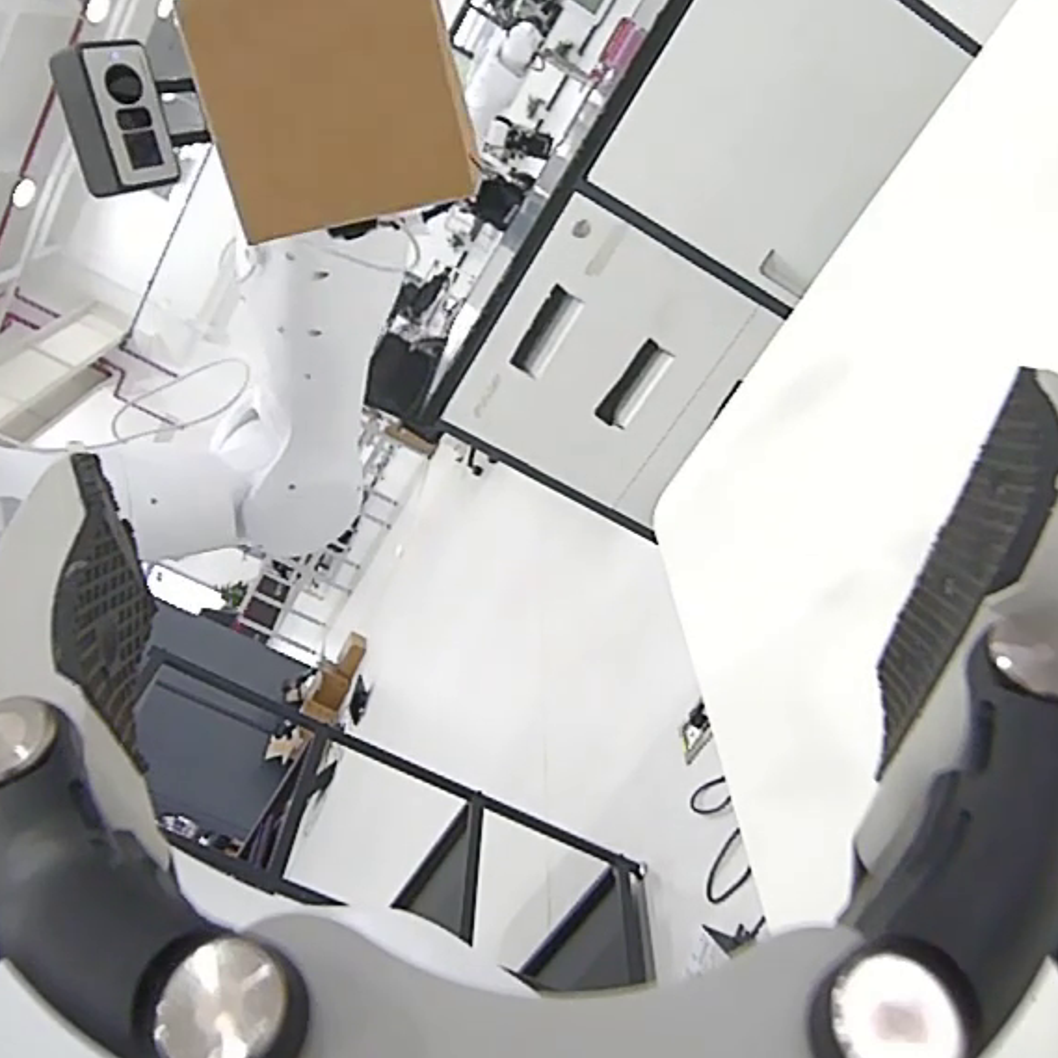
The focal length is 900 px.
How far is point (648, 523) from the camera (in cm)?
123.5
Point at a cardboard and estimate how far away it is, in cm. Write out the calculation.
Location: (322, 75)
Edge pixels: (209, 124), (453, 66)
Span in the image = √((453 - 209)² + (124 - 66)²) = 251 px
True span ≈ 8.3 cm
Depth = focal length × true span / span in the image = 900 × 8.3 / 251 = 29.8 cm
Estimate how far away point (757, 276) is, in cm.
109.2
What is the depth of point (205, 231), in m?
5.426
